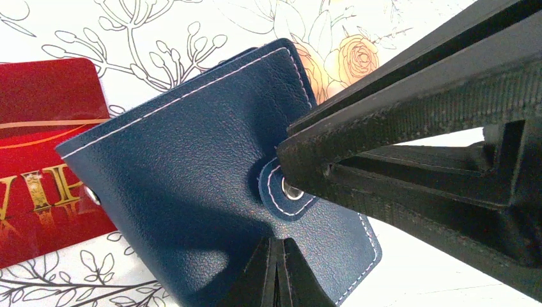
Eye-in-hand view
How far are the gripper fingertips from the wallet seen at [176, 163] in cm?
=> 4.6 cm
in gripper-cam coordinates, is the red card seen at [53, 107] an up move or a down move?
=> Up
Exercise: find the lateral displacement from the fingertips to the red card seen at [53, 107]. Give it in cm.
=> Left by 6.5 cm
